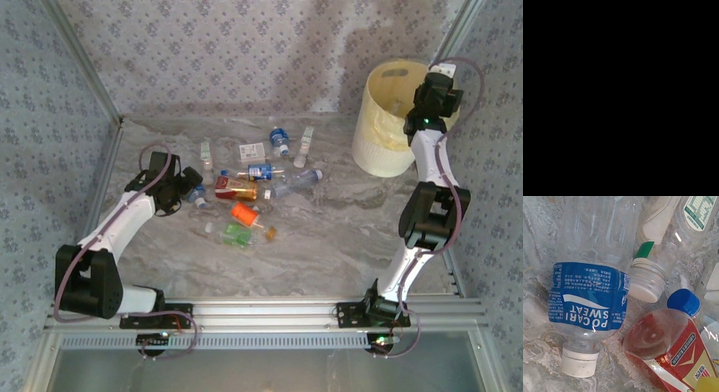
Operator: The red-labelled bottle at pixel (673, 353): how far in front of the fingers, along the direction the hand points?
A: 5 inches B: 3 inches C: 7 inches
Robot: B
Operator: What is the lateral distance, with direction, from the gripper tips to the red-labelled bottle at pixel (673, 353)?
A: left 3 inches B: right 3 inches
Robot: B
